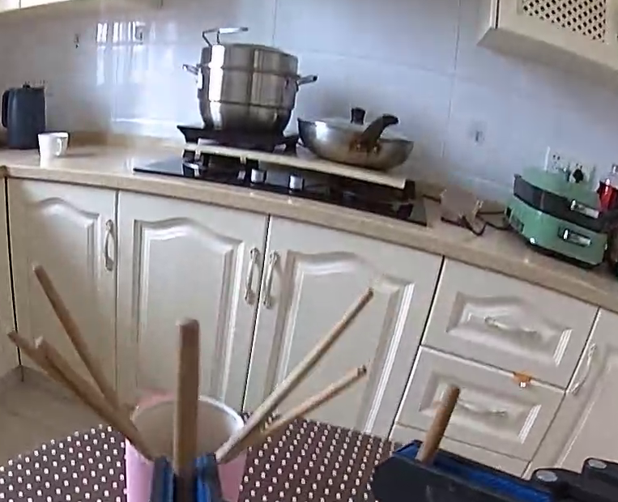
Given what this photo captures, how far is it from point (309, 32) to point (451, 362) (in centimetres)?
112.2

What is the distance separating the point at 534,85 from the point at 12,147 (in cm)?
185.1

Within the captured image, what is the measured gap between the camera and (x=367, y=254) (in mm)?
1142

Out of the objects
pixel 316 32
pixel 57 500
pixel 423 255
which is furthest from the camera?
pixel 316 32

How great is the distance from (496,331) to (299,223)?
0.53 meters

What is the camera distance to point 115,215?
4.143 ft

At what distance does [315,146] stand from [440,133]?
1.661 ft

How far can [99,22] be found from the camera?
171.7 cm

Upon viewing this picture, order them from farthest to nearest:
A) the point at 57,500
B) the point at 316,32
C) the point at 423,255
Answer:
the point at 316,32, the point at 423,255, the point at 57,500

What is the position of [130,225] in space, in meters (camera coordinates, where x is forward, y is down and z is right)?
(1.259, -0.075, -0.463)

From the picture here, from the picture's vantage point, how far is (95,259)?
1.31 metres

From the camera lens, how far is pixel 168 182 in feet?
3.96

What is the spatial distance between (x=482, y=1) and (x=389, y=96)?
0.47m

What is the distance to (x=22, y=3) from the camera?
142.2 centimetres

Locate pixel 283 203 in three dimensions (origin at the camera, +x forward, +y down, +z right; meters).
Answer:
(1.154, -0.109, -0.057)

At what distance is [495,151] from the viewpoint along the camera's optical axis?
1.55 meters

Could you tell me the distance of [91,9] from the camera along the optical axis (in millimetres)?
1590

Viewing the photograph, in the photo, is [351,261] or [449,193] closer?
[351,261]

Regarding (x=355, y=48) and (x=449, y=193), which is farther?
(x=355, y=48)

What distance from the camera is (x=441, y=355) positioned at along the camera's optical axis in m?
1.16

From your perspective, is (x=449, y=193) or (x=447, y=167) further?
(x=447, y=167)

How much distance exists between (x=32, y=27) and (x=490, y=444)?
2.25m

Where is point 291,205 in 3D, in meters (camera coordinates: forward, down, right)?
(1.150, -0.105, -0.037)
